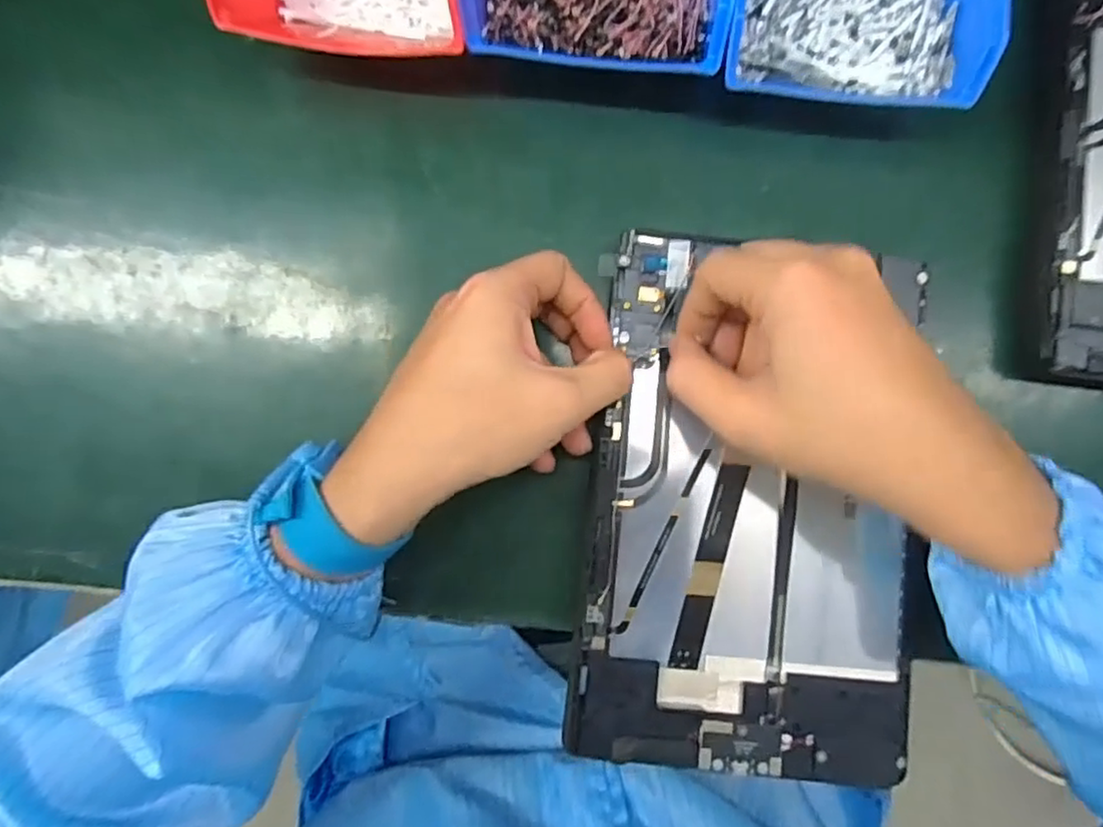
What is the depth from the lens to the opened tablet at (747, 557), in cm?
30.5
